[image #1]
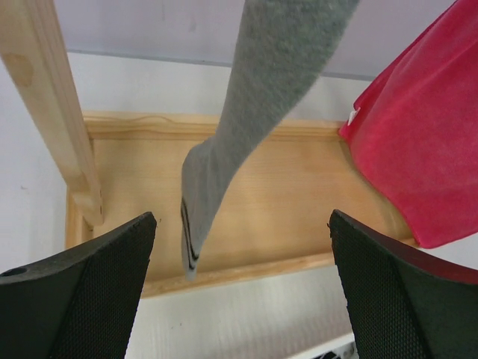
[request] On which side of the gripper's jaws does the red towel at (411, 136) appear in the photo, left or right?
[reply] right
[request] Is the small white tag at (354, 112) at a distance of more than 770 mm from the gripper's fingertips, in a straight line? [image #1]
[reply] no
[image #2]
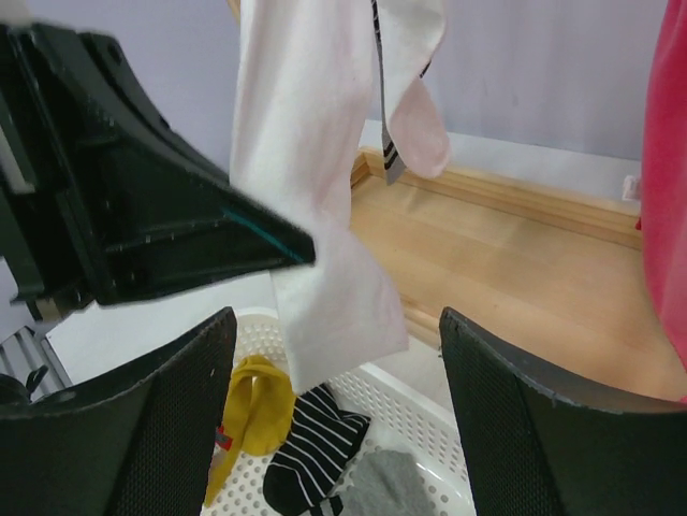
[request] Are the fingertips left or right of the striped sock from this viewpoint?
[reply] right
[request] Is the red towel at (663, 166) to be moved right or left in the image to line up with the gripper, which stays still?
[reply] left
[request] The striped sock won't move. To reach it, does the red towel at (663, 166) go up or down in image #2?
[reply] down
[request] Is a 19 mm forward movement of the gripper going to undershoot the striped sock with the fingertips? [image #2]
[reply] yes
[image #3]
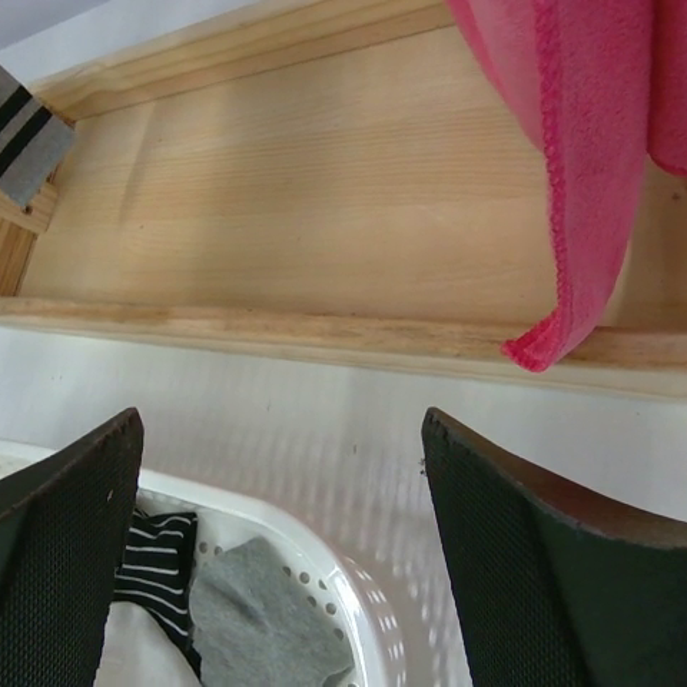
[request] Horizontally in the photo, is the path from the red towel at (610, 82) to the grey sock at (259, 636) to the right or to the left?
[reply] left
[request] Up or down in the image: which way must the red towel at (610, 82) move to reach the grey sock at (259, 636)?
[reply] down
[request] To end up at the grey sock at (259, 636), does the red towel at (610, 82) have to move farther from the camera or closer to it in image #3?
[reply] farther
